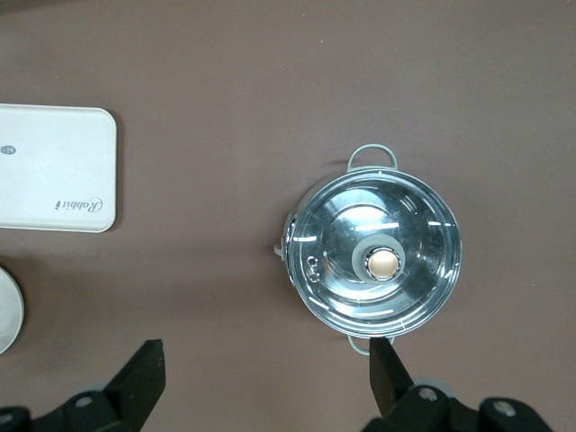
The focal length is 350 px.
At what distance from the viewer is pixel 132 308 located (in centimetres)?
64.5

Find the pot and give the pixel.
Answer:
(378,261)

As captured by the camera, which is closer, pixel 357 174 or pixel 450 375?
pixel 357 174

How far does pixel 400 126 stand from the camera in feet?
1.99

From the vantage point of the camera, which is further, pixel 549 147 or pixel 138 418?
pixel 549 147

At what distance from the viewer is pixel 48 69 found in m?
0.61

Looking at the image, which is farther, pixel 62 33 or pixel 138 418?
pixel 62 33

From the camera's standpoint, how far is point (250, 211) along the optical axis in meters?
0.62

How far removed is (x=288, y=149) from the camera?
2.014 feet

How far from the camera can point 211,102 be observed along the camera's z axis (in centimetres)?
61.0

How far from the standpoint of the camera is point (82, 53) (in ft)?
2.00

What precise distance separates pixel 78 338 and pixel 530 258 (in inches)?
33.33

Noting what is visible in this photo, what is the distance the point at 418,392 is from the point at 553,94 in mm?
694

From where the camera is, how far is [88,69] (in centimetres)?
61.0

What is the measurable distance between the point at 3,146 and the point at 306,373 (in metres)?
0.69

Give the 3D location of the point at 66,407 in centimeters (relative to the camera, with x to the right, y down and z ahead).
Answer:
(-6.6, 5.6, 10.1)

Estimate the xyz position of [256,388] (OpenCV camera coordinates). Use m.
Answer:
(-0.063, 0.322, 0.653)

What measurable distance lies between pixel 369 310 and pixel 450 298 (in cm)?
18.7
